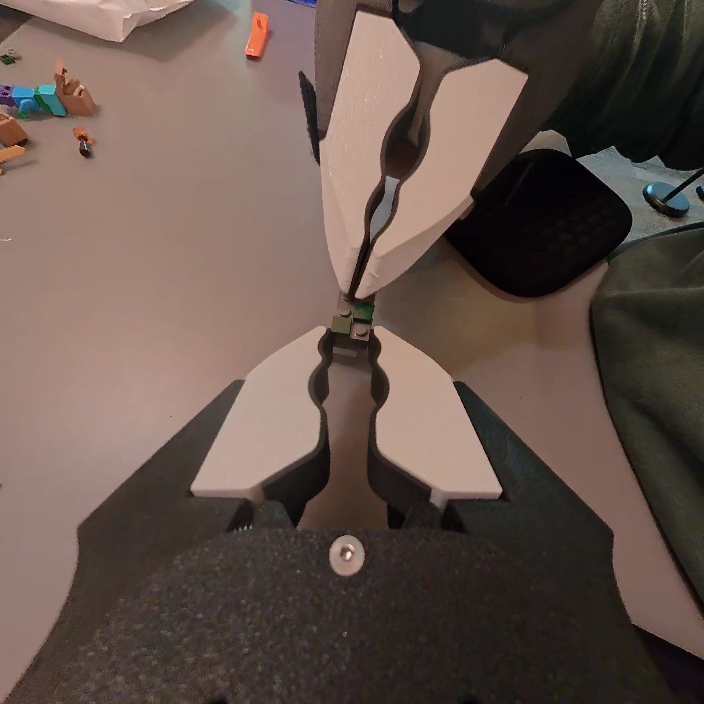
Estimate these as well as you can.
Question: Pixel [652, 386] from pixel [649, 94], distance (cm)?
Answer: 21.1 cm

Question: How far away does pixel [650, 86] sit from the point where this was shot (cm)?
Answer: 20.9 cm

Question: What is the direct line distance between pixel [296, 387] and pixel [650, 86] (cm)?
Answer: 32.6 cm

